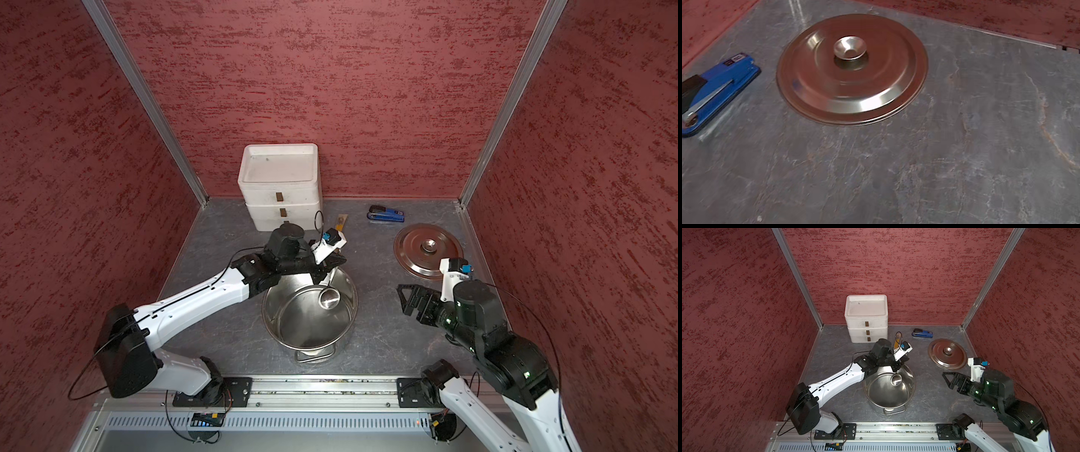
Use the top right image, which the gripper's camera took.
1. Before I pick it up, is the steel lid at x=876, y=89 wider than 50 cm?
no
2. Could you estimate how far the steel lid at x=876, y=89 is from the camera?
approximately 45.3 cm
